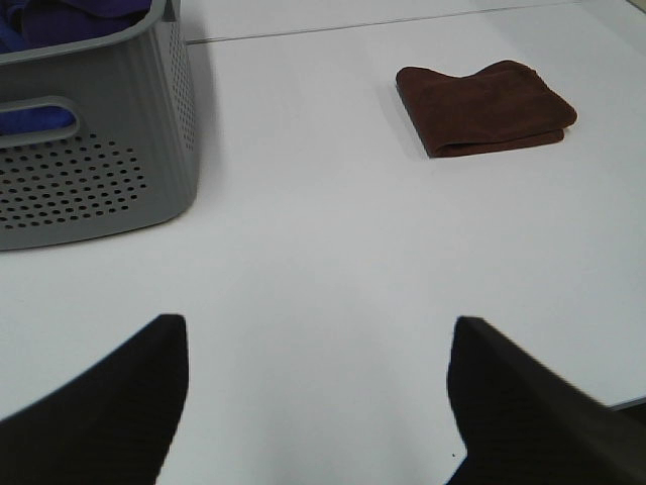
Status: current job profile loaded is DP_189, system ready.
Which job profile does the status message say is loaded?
DP_189
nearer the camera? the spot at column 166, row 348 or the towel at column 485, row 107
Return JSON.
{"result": "spot at column 166, row 348"}
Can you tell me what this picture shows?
Two dark gripper fingers reach over a white table holding a folded brown cloth and a grey perforated basket with dark blue or purple fabric inside.
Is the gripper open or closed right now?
It's open.
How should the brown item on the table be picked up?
Grip it gently near the middle of its folded layers and lift slowly so it doesn't unfold.
